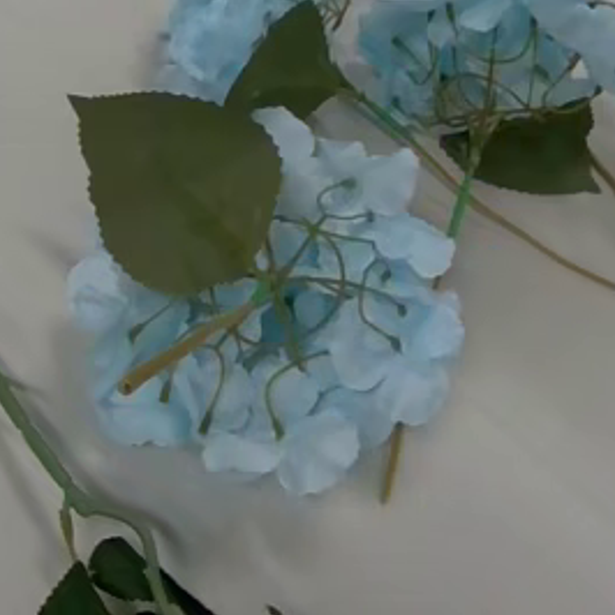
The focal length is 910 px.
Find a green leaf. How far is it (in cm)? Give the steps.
Position in the image: (172, 193)
Edge pixels: (168, 95), (207, 288)
Size in the image = √((207 - 168)² + (288 - 95)²) = 197 px
True size ≈ 8.3 cm
Depth = focal length · true size / size in the image = 910 · 8.3 / 197 = 38.3 cm
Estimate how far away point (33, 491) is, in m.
0.362
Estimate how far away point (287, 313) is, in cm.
38.5
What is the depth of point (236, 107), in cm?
40.7
